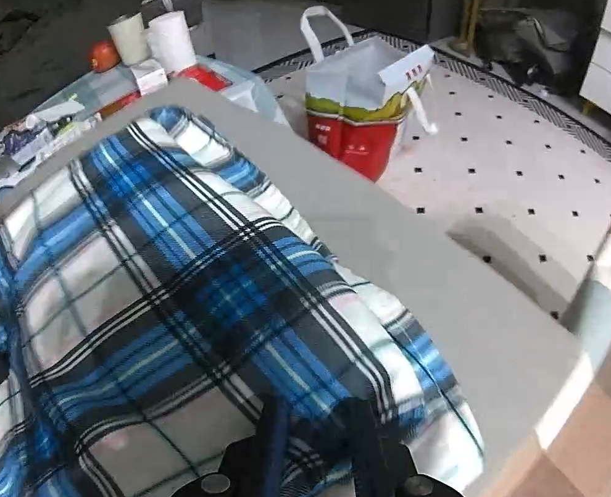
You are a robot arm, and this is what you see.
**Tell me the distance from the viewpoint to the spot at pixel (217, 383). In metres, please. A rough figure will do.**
0.12

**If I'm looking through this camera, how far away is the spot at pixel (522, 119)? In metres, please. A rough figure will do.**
0.96

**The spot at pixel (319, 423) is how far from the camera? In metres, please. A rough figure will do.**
0.10

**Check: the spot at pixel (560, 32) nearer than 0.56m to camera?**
no

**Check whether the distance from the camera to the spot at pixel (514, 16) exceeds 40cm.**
yes

